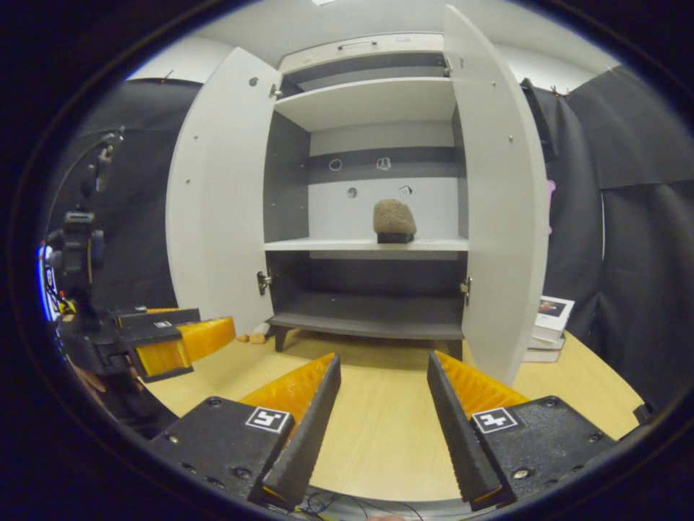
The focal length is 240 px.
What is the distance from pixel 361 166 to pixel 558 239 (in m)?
0.88

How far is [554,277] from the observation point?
27.69 inches

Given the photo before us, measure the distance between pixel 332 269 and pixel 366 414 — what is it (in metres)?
0.55

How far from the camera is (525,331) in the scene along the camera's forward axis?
0.16 metres

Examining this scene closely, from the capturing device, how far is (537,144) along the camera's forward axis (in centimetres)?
12.8

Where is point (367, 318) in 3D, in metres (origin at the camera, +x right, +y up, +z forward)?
(0.046, -0.156, 0.531)

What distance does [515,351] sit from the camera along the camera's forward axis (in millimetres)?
172

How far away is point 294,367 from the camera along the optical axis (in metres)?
0.53

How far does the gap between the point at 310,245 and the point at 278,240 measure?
6.82 inches

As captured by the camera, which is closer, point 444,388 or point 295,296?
point 444,388

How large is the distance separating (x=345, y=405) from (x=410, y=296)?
410 mm

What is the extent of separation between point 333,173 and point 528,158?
682 millimetres

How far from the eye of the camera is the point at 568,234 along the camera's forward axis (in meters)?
0.65

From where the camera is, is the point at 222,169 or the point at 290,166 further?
the point at 290,166

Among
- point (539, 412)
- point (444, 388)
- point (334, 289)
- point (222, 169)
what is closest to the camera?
point (539, 412)

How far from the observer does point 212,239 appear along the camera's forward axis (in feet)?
1.30

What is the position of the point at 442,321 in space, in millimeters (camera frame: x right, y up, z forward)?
(209, -156, 470)

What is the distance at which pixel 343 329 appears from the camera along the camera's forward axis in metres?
0.48

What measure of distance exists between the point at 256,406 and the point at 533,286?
0.746 feet

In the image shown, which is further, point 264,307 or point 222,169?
point 264,307

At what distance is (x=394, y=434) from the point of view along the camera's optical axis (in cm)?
28.7

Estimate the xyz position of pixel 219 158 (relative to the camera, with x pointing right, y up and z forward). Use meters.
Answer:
(-0.271, 0.234, 0.378)

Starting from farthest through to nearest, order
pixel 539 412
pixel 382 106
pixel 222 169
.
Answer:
pixel 382 106 → pixel 222 169 → pixel 539 412
